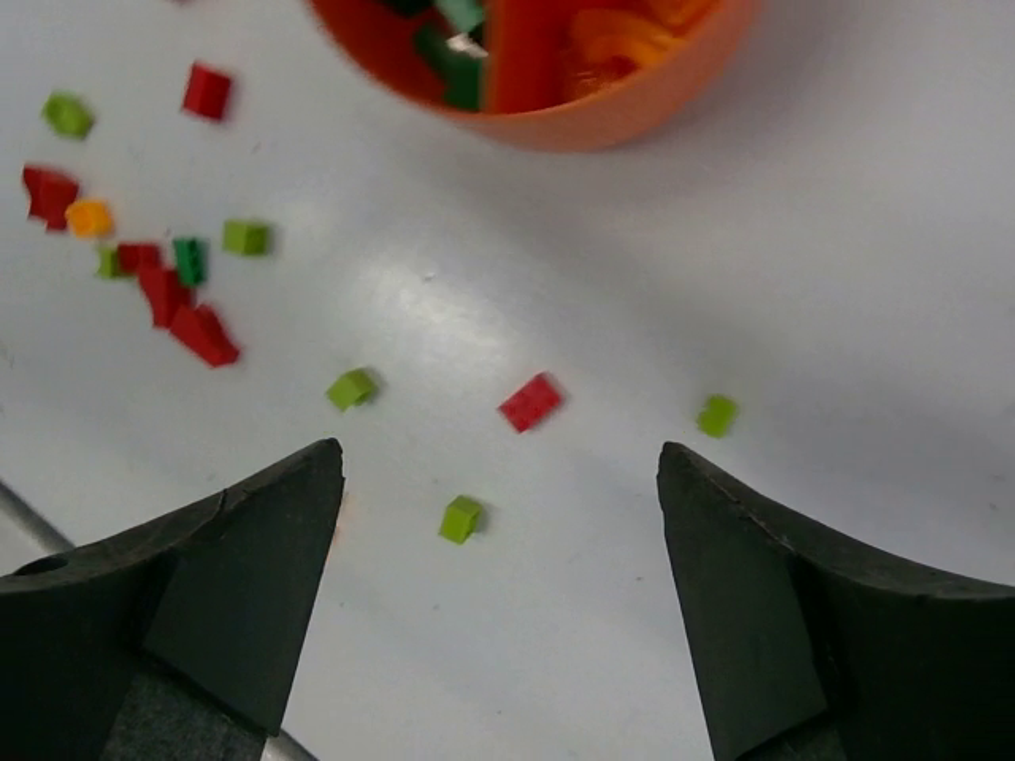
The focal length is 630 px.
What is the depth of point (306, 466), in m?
0.124
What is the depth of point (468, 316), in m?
0.286
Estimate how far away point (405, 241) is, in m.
0.288
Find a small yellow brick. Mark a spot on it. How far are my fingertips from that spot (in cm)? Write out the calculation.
Where the fingertips would meet: at (497, 454), depth ≈ 14.9 cm
Small yellow brick: at (89, 217), depth ≈ 33.0 cm
Ahead = object depth - fingertip depth = 33.0 - 14.9 = 18.1 cm
Right of the fingertips ≈ -22.5 cm
Down from the fingertips ≈ -10.4 cm
Straight-line distance = sqrt(ahead^2 + right^2 + down^2) = sqrt(18.1^2 + (-22.5)^2 + (-10.4)^2) = 30.7 cm
